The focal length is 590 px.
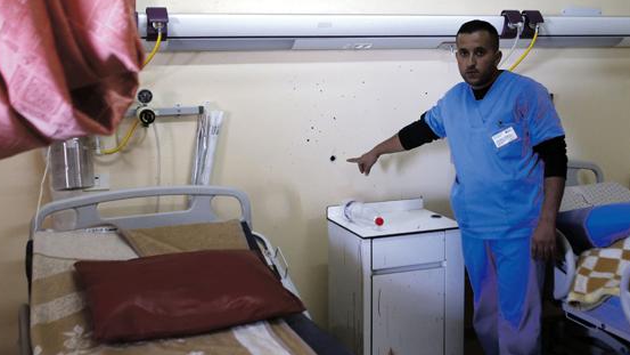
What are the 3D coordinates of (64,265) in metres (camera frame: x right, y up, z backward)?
(-0.78, -0.27, -1.84)

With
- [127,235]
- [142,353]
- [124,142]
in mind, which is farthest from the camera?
[124,142]

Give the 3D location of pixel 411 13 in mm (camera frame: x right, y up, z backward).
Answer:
(441, 748, -2668)

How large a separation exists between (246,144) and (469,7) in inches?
48.6

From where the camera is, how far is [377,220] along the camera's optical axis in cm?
239

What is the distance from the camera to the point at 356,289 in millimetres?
2321

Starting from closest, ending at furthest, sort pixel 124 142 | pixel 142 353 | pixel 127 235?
pixel 142 353
pixel 127 235
pixel 124 142

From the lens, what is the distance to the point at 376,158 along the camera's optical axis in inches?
99.5

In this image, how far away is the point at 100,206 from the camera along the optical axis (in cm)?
241

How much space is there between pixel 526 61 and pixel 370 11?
2.82ft

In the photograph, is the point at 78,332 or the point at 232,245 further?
the point at 232,245

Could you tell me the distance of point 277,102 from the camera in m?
2.56

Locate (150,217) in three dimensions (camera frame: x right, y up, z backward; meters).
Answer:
(-0.61, -0.15, -2.19)

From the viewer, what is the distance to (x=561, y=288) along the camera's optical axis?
2.11 meters

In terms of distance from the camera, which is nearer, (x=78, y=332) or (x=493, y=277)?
(x=78, y=332)

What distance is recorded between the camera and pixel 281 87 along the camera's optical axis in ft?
8.39

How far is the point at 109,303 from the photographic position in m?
1.63

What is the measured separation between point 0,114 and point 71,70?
0.07 m

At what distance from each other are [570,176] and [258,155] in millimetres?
1586

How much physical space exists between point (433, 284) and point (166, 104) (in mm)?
1297

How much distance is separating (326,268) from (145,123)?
3.40 ft

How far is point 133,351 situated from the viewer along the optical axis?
1.57m
